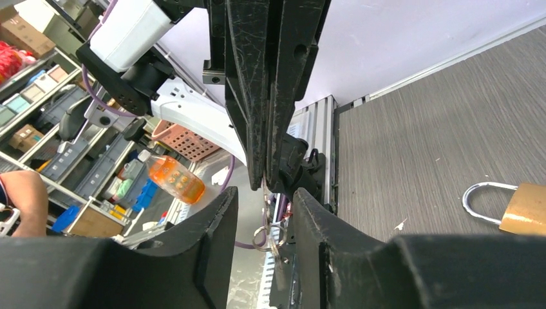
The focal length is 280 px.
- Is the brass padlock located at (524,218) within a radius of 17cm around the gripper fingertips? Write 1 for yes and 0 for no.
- 0
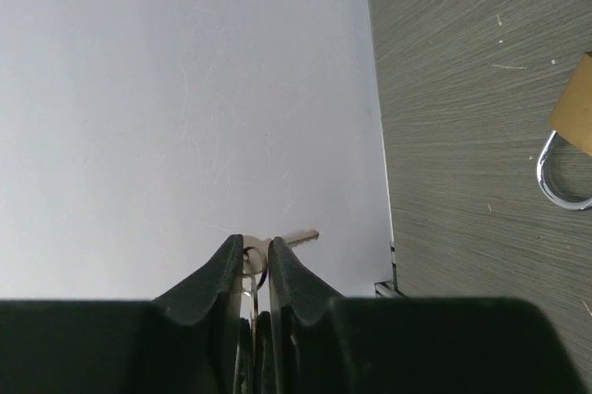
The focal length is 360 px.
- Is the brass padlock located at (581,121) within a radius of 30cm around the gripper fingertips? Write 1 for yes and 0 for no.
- 1
